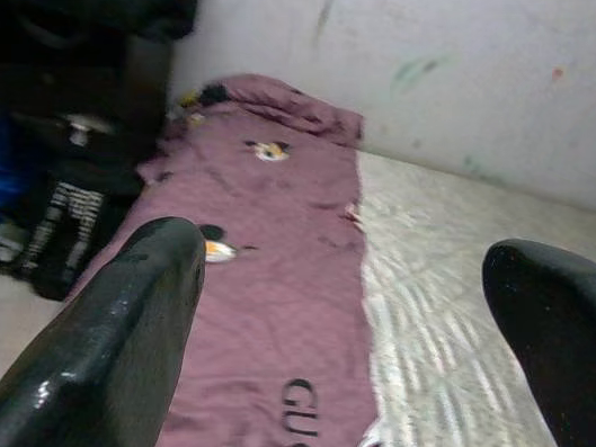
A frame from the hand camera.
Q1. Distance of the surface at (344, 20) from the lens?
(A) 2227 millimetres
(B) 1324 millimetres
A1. (B)

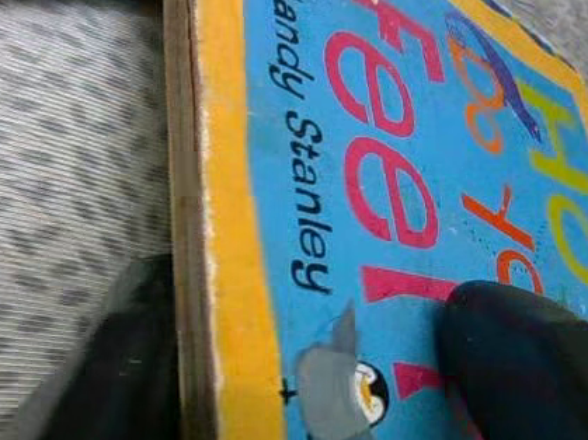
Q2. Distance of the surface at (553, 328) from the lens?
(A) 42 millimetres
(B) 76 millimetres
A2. (B)

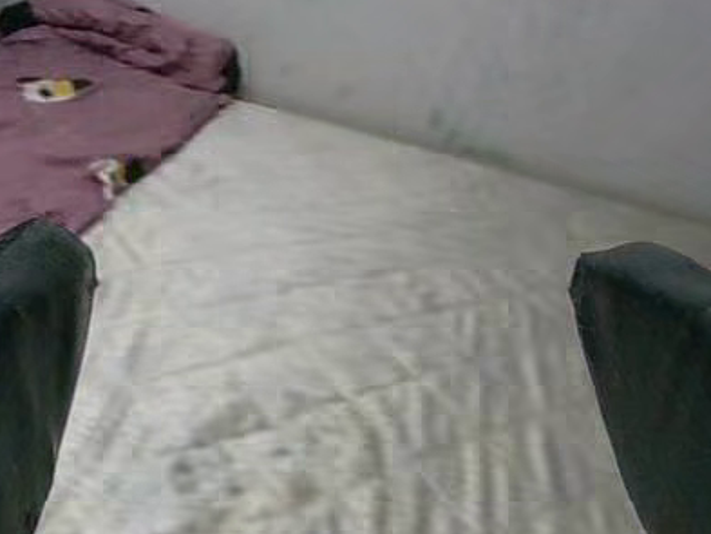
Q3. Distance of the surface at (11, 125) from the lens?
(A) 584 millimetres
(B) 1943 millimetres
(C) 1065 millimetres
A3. (C)

